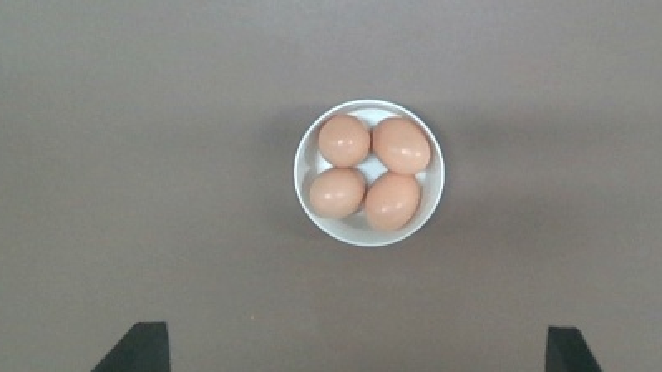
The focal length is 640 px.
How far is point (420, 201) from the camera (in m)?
0.525
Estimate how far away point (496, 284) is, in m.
0.571
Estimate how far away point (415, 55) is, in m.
0.543
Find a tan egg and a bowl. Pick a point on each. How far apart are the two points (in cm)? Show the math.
Tan egg: at (392, 198), depth ≈ 51.1 cm
Bowl: at (352, 230), depth ≈ 52.1 cm
Difference across the image ≈ 4.2 cm
Depth difference = 52.1 − 51.1 = 1.0 cm
Total distance = √(difference across the image² + depth difference²) = √(4.2² + 1.0²) = 4.3 cm
